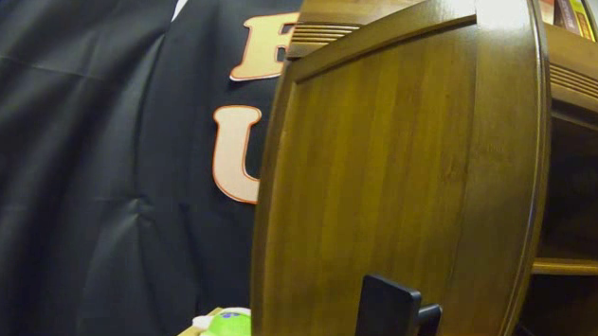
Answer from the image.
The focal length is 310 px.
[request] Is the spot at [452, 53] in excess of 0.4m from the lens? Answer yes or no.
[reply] No
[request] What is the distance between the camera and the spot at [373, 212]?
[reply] 0.213m
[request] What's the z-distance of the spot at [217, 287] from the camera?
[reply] 0.960m
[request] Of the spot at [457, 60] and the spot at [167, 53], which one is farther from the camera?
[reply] The spot at [167, 53]
